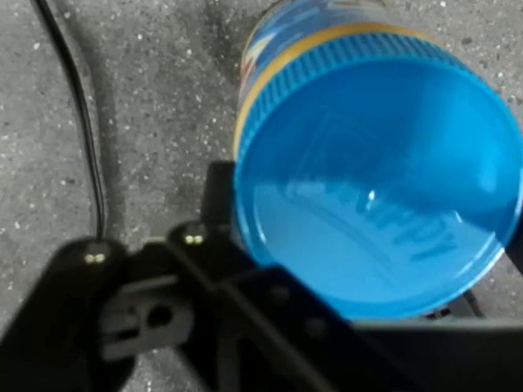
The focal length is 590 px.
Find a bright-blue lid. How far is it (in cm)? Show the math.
Pixel: (380, 179)
Endpoints: (258, 97), (502, 252)
Size in the image = sqrt((502 - 258)^2 + (252 - 97)^2) = 289 px
Physical size ≈ 7.4 cm
Depth = focal length * physical size / size in the image = 590 * 7.4 / 289 = 15.1 cm
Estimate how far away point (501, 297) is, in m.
0.301
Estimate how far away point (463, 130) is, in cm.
14.5
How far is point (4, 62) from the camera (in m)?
0.264
